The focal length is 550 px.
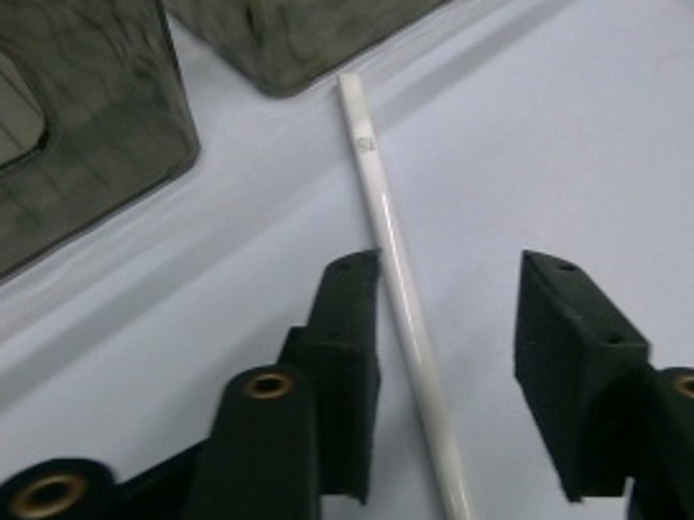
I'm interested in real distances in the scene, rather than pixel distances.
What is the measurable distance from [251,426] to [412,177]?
0.12 meters

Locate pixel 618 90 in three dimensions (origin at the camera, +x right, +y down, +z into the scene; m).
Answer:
(0.097, -0.061, 0.189)

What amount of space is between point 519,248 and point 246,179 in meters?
0.08

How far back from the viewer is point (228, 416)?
0.212ft

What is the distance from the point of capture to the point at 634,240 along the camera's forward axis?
15.8 cm

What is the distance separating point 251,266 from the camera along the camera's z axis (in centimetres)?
15.4

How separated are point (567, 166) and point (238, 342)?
11.4 centimetres

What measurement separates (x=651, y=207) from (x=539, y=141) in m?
0.04

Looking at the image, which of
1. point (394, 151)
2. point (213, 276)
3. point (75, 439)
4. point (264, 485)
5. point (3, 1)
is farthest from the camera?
point (394, 151)

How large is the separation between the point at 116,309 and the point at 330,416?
0.09m

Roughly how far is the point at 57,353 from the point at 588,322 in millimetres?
125

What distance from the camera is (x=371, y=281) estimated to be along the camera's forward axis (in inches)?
3.75

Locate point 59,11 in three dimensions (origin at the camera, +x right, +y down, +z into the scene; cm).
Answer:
(-5.6, -4.9, 11.3)

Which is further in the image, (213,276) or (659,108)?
(659,108)

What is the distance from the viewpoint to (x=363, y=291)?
90 mm

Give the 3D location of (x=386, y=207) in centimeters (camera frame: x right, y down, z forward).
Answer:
(1.2, -1.5, 16.2)

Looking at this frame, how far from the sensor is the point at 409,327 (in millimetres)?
144

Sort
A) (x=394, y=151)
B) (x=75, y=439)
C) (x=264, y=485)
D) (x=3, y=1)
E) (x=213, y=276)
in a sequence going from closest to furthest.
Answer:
1. (x=264, y=485)
2. (x=3, y=1)
3. (x=75, y=439)
4. (x=213, y=276)
5. (x=394, y=151)

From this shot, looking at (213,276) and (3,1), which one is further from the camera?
(213,276)

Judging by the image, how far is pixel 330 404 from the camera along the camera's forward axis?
0.248 ft

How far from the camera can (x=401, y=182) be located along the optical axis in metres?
0.17

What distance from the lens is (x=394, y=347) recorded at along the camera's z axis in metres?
0.14
